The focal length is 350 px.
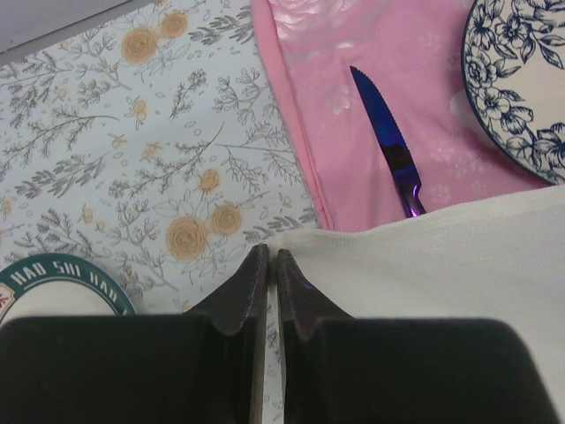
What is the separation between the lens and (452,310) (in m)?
0.21

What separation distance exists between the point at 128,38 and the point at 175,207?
18.4 cm

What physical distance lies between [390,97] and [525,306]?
7.05 inches

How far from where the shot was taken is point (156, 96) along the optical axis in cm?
33.3

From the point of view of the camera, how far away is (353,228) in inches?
10.72

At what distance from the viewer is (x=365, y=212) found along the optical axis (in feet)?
0.90

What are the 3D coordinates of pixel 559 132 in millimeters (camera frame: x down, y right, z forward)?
(-61, 208, 250)

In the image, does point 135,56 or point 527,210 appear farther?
point 135,56

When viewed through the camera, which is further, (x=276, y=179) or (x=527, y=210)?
(x=276, y=179)

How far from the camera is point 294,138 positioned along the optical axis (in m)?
0.29

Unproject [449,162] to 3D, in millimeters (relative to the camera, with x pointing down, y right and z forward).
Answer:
(-40, 135, 267)

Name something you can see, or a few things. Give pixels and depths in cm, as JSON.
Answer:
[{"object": "knife", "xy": [393, 146], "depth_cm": 27.8}]

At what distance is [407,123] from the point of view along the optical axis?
0.28 metres

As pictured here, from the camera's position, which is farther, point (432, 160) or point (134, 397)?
point (432, 160)

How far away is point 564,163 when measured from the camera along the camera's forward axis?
24.5 cm

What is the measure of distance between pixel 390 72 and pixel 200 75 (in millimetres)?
172

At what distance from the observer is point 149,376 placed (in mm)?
31

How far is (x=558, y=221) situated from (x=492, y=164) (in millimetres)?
77
